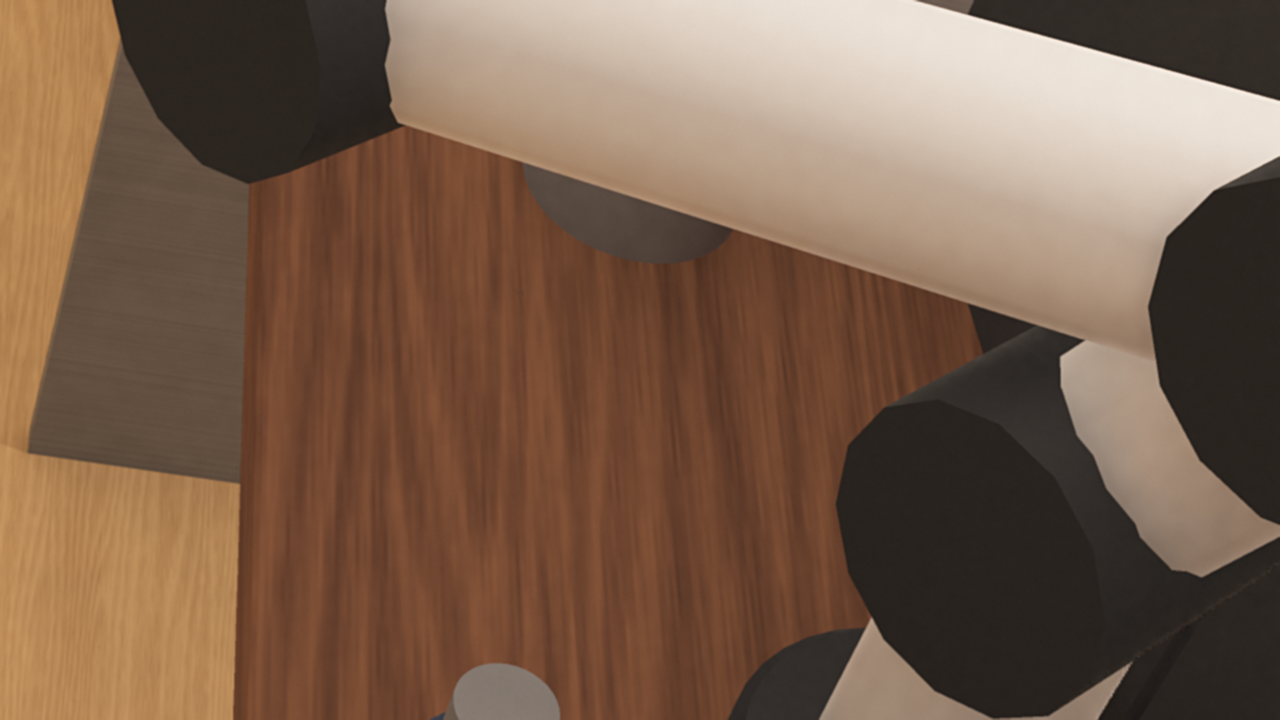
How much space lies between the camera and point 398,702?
1074mm

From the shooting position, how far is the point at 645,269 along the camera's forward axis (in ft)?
4.08

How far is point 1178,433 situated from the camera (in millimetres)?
889

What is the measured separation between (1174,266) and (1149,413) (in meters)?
0.06

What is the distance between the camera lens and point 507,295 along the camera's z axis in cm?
121.5

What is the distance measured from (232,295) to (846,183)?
1.07 metres

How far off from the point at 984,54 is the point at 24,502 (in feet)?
3.93

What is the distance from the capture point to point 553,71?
0.94 meters

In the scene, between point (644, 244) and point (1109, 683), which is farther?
point (644, 244)

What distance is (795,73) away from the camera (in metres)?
0.90

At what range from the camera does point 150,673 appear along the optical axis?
76.01 inches

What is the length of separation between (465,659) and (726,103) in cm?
25.8

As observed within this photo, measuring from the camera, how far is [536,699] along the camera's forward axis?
3.071 feet

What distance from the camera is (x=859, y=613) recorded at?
1156 mm

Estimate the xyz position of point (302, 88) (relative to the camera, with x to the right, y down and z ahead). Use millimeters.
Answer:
(-94, -76, 955)

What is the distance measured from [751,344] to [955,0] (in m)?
0.61

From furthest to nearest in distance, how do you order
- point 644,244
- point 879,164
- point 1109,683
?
point 644,244 → point 1109,683 → point 879,164

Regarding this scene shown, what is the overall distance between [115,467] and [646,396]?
88.8 centimetres

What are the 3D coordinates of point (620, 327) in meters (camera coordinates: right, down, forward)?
(-0.007, -0.012, 1.220)

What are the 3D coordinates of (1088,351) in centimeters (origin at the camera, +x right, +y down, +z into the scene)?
(12.2, -0.2, 93.0)

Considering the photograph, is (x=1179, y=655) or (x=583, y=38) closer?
(x=583, y=38)

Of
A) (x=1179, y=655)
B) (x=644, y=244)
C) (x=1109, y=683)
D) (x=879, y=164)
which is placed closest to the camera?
(x=879, y=164)
